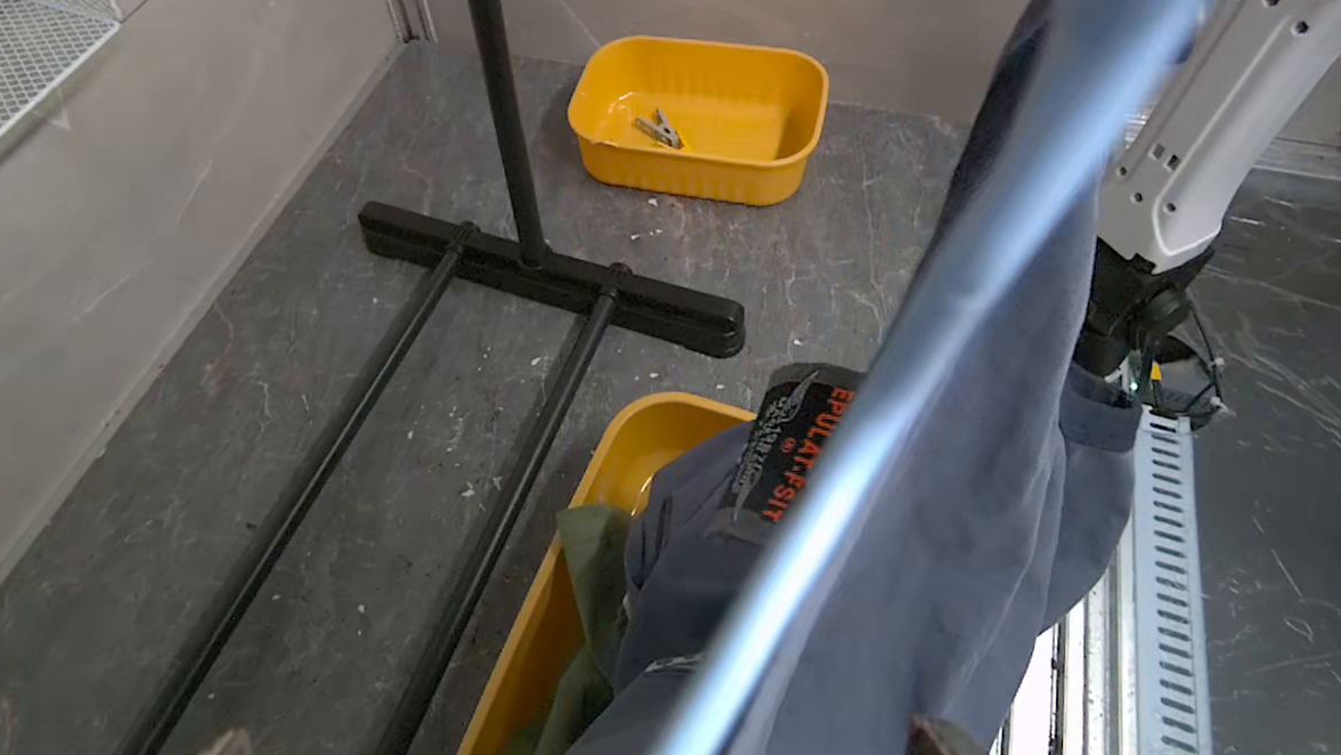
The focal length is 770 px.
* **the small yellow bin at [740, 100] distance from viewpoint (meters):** 0.831
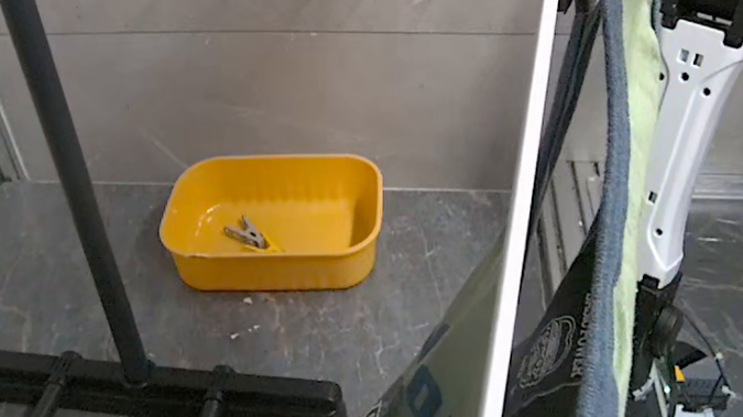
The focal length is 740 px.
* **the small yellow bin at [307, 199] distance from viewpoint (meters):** 0.929
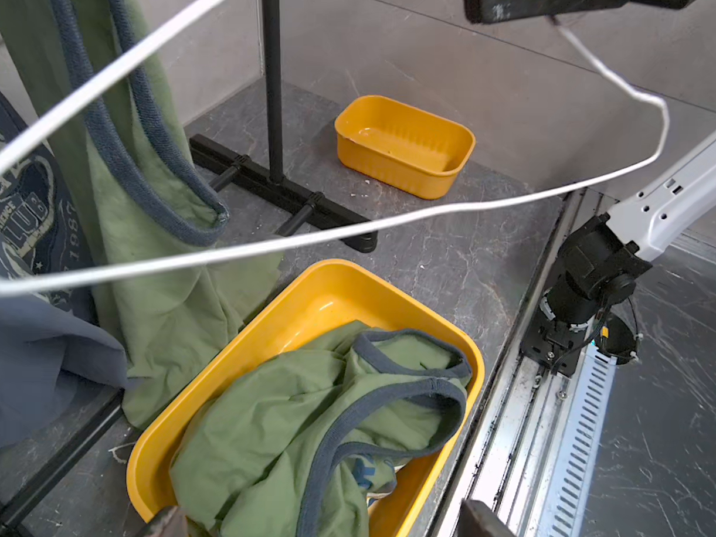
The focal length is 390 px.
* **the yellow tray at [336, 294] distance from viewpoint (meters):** 0.547
